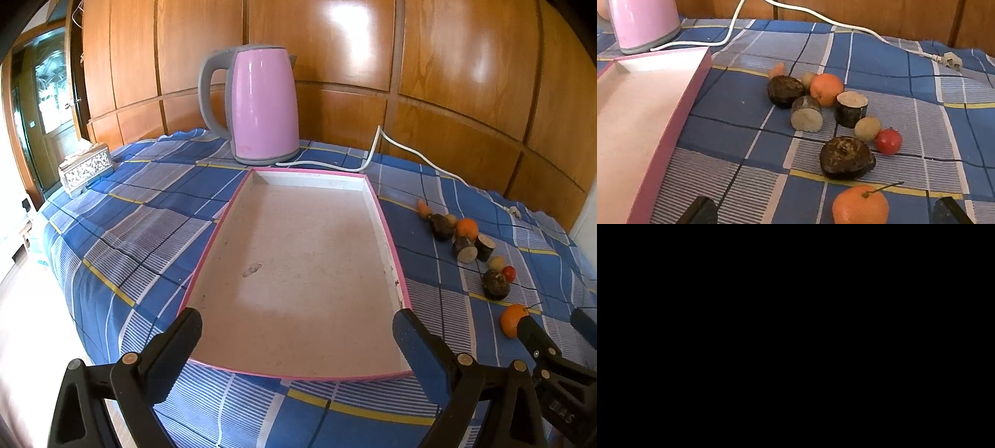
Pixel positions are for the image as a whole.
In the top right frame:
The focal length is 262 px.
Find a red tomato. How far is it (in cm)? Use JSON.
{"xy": [888, 140], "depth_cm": 23.7}
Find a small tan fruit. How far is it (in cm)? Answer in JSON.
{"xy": [867, 127], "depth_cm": 24.8}
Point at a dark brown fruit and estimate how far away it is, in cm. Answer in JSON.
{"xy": [848, 157], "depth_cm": 21.0}
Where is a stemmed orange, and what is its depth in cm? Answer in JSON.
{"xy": [861, 210], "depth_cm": 16.2}
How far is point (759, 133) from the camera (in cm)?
25.7
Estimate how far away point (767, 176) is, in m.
0.215
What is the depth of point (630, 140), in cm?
22.1
